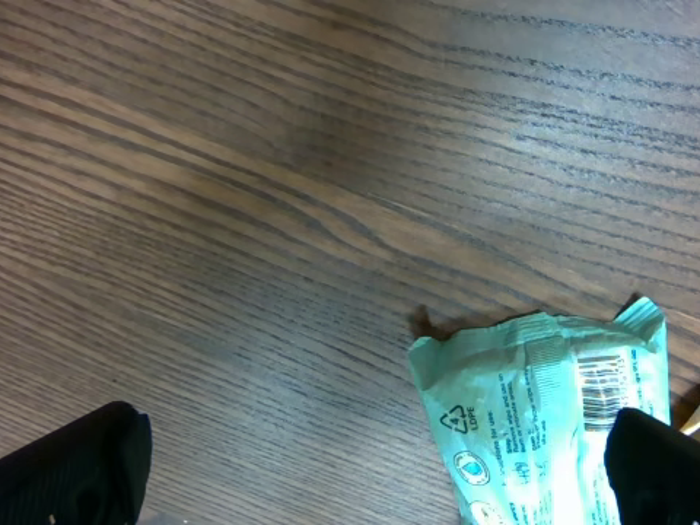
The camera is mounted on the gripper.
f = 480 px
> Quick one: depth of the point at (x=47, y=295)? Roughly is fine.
Its depth is about 0.19 m.
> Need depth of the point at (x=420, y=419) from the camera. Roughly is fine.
It's 0.18 m away.
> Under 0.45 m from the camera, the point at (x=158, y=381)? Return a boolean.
True
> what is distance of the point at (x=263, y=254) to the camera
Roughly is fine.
Estimated at 0.17 m.
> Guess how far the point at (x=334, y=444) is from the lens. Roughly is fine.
Maybe 0.19 m.
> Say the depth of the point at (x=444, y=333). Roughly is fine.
About 0.17 m from the camera.
